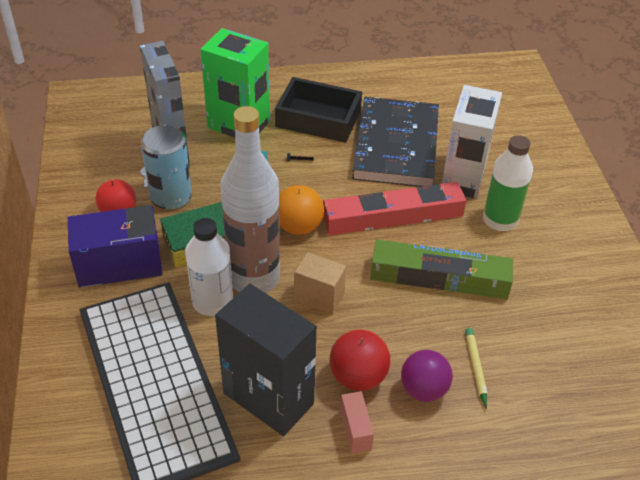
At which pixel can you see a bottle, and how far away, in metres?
[251,209], 1.124 metres

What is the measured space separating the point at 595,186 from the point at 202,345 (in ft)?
2.27

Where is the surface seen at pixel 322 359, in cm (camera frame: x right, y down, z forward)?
(0.3, 16.2, 118.0)

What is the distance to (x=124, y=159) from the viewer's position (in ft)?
4.73

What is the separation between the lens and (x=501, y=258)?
1259mm

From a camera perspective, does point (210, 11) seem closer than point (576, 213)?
No

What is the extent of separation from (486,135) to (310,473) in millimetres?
564

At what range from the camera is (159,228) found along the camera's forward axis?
133.8 centimetres

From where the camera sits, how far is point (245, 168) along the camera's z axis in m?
1.10

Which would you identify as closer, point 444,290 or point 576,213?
point 444,290

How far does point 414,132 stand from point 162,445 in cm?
68.8

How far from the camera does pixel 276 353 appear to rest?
0.98 metres

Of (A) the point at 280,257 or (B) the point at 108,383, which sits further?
(A) the point at 280,257

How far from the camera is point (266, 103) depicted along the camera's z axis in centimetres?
147.5

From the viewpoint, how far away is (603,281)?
1286 mm

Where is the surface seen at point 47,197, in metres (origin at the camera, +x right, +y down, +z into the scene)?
(-0.430, -0.067, 1.377)

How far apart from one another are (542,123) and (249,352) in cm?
77.4

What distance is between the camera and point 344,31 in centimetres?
278.6
